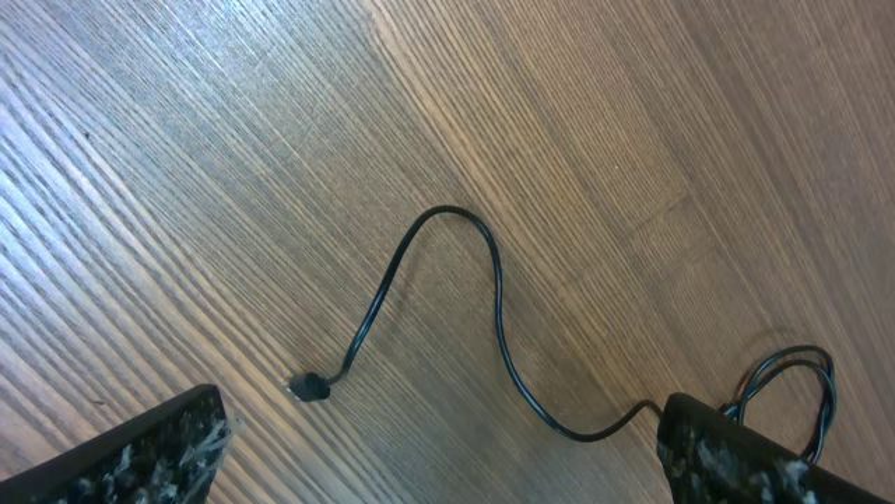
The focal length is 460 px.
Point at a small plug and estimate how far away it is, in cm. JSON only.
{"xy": [309, 387], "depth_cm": 22.4}
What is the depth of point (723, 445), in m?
0.07
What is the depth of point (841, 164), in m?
0.27
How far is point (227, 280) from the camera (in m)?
0.21
